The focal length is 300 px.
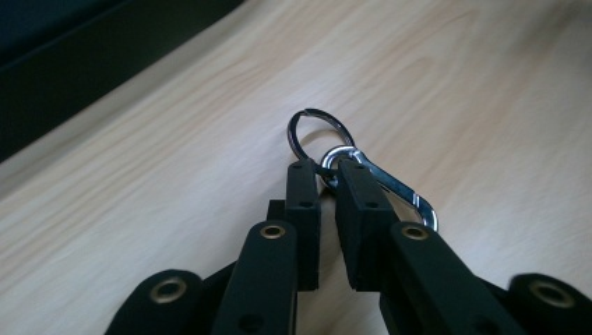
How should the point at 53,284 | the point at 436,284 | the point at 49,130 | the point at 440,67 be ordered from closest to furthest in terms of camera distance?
1. the point at 436,284
2. the point at 53,284
3. the point at 49,130
4. the point at 440,67

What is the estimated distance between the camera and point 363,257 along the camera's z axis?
2.70 inches

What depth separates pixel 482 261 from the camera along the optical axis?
0.103 metres

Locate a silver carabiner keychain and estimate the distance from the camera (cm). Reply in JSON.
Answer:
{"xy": [400, 193], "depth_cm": 10.1}

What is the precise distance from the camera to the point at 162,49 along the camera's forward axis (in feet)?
0.460

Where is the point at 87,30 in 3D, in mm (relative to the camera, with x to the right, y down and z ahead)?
(-77, -51, 111)

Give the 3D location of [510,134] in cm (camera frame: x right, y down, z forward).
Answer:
(9.1, -1.4, 12.7)

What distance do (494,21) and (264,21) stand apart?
0.399 feet

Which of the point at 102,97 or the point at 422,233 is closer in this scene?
the point at 422,233

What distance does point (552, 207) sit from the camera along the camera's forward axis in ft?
0.368

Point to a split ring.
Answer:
(307, 126)

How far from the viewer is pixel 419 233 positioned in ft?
0.203

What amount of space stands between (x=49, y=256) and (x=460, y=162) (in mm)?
155

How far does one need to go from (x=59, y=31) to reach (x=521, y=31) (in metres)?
0.209

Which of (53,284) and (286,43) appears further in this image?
(286,43)

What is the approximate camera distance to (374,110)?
0.132 metres

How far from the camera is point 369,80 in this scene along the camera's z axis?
14.0 centimetres

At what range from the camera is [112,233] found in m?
0.107
